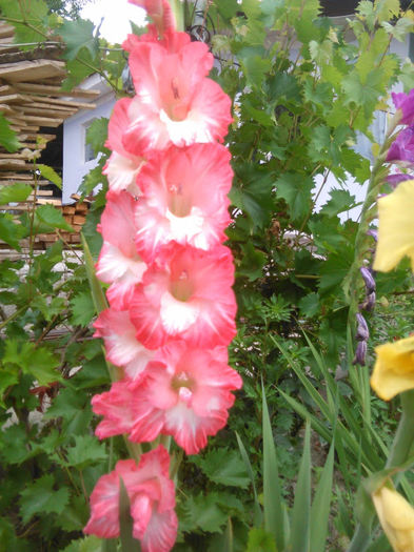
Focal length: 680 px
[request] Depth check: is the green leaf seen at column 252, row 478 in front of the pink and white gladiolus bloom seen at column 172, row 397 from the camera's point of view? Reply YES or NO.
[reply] NO.
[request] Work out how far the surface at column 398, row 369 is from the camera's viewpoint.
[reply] Roughly 52.2 cm.
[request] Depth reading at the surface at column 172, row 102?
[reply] Roughly 63.7 cm.
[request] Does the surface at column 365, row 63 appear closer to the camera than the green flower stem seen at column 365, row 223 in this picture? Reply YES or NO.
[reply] NO.
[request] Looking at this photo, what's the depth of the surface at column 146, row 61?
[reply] Roughly 61.7 cm.
